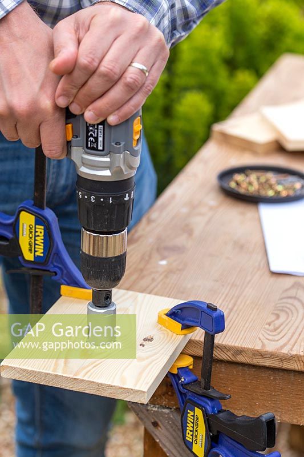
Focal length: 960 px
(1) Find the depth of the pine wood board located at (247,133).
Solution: 181 cm
